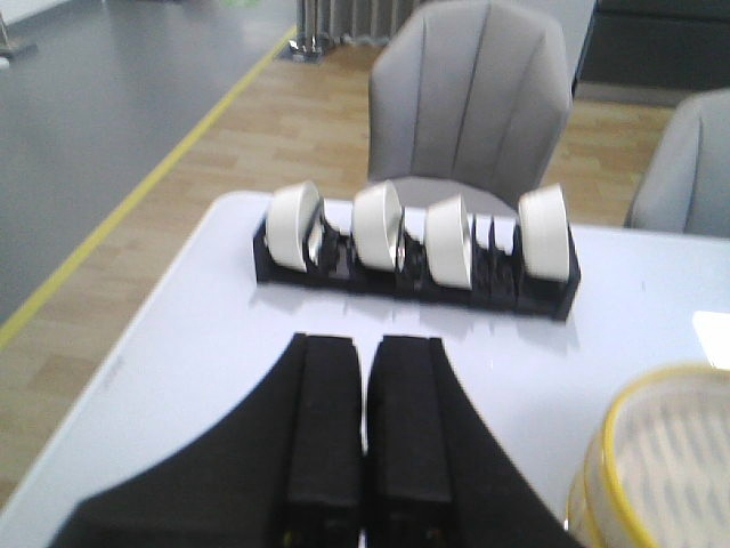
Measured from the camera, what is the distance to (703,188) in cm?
97.8

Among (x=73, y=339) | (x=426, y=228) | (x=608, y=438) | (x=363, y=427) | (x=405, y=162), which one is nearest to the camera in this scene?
(x=363, y=427)

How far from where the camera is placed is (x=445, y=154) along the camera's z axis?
5.139ft

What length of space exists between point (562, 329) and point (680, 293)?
19.3 centimetres

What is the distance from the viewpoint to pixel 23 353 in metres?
1.69

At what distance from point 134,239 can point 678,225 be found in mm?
1890

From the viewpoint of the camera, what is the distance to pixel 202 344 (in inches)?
26.00

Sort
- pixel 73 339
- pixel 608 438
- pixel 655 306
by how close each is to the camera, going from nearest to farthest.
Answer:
pixel 608 438 → pixel 655 306 → pixel 73 339

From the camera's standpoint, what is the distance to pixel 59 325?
1788 mm

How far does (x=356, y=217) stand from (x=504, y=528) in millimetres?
638

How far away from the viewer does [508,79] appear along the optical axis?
1.40m

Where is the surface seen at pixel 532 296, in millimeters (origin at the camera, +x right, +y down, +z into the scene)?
(211, 60, 711)

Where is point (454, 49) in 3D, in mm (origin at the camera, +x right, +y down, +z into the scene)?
(226, -508, 1435)

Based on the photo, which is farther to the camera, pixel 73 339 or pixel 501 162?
pixel 73 339

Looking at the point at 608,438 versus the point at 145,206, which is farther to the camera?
the point at 145,206

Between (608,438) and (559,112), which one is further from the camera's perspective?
(559,112)

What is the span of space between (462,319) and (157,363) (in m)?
0.37

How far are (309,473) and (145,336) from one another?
2.119 feet

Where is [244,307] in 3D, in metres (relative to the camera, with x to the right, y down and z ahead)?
(-0.154, 0.075, 0.711)

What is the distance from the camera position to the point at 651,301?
29.39 inches

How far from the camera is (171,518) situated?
62 millimetres

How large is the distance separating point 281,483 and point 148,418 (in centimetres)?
56.9

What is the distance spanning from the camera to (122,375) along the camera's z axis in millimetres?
622
